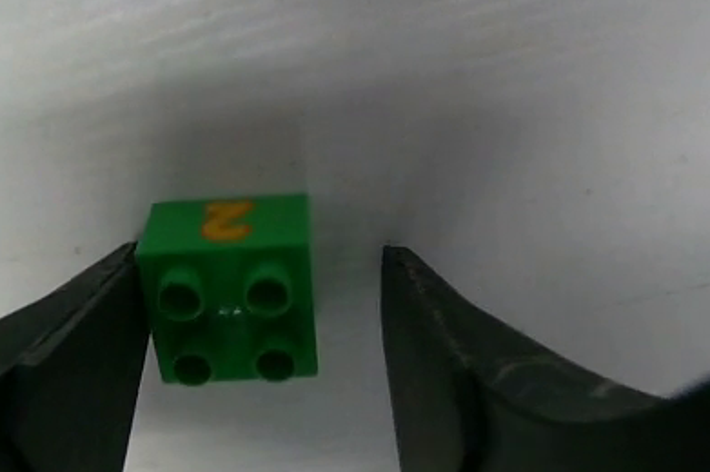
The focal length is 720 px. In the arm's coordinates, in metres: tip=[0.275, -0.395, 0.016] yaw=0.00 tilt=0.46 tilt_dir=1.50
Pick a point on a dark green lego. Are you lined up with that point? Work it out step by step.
Dark green lego: pixel (224, 264)
Going straight down, the gripper lands at: (263, 261)
Offset right in the picture ≈ -0.007 m
Offset up in the picture ≈ 0.012 m
Picture right, in the arm's axes = (cos(yaw), sin(yaw)) = (cos(0.00), sin(0.00)) = (1.000, 0.000)
Picture up, in the arm's axes = (-sin(yaw), cos(yaw)) = (0.000, 1.000)
Move = offset right · picture right + offset up · picture up = -0.007 · (1.000, 0.000) + 0.012 · (0.000, 1.000) = (-0.007, 0.012) m
Goal = tip + move = (0.275, -0.395) + (-0.007, 0.012) = (0.268, -0.383) m
Distance to move = √((-0.007)² + 0.012²) = 0.014 m
Lined up (within 0.02 m)? 0.014 < 0.02, so yes
